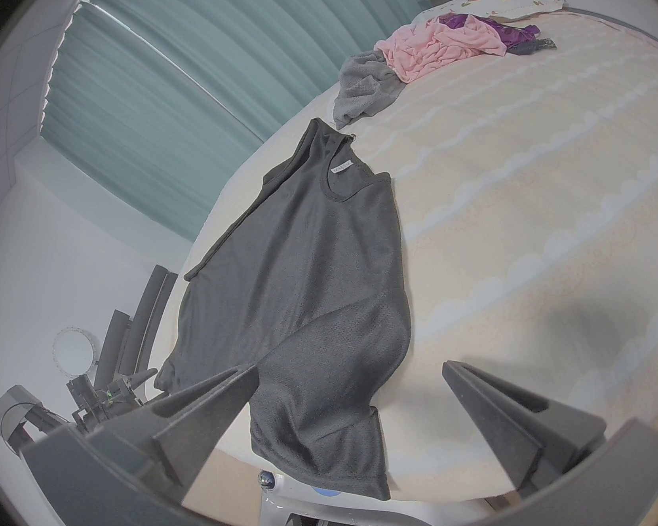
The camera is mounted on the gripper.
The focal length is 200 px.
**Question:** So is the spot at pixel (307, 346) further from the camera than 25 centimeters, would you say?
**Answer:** no

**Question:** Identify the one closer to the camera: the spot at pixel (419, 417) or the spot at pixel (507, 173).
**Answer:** The spot at pixel (419, 417) is closest.

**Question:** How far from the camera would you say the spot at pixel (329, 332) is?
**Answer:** About 15.7 centimeters.

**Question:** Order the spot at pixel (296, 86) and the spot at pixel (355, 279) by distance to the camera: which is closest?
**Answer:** Going with the spot at pixel (355, 279).

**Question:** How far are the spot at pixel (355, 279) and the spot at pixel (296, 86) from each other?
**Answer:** About 161.8 centimeters apart.

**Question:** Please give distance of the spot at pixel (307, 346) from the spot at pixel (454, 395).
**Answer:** Somewhere around 11.5 centimeters.

